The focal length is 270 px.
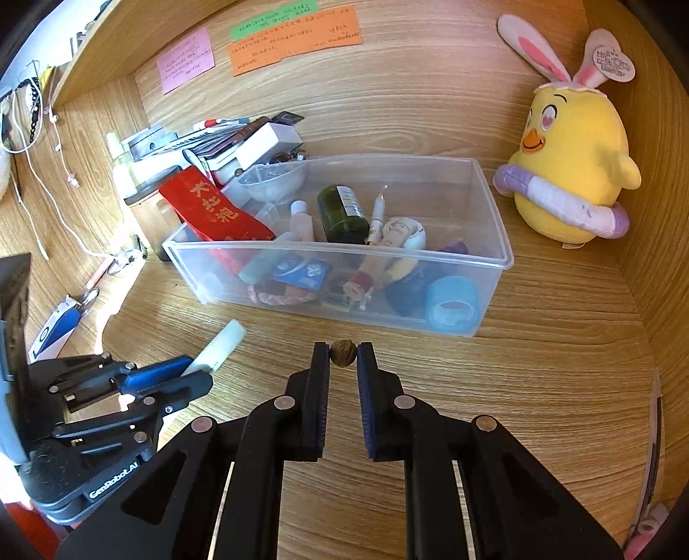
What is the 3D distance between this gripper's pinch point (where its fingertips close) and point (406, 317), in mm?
65

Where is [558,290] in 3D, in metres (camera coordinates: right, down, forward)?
(0.193, 0.004, 0.176)

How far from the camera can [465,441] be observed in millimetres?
63

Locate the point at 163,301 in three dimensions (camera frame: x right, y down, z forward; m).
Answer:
(-0.206, 0.018, 0.263)

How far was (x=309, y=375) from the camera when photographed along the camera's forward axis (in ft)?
0.306

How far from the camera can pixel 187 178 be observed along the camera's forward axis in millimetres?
214

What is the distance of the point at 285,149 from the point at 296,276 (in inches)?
10.03

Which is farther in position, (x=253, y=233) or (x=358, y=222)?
(x=253, y=233)

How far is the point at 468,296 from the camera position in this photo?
0.462 ft

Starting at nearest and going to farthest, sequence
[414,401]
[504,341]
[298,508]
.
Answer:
1. [414,401]
2. [298,508]
3. [504,341]

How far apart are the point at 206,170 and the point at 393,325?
32.5 centimetres

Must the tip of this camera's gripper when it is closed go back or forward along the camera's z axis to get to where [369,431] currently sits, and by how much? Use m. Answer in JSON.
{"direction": "back", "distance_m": 0.058}

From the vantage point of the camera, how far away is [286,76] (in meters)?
0.289

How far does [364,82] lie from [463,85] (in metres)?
0.130

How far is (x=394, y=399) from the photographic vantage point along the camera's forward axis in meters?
0.083

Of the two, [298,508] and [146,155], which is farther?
[146,155]

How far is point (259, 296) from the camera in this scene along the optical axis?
0.210 meters

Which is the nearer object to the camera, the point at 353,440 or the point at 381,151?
the point at 353,440

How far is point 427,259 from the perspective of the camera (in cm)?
13.0

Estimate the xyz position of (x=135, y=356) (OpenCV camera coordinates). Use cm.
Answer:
(-21.2, 7.2, 20.9)

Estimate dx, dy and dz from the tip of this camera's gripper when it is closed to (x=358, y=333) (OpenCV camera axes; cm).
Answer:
(1.2, -0.2, 6.2)

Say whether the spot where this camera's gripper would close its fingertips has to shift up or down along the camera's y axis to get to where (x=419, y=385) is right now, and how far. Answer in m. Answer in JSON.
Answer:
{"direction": "down", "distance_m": 0.026}

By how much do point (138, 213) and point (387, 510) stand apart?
383mm

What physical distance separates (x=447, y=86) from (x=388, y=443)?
0.364 metres

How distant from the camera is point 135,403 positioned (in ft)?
0.329

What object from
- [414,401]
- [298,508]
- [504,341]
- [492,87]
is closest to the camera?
[414,401]

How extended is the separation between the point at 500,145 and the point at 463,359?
293 millimetres
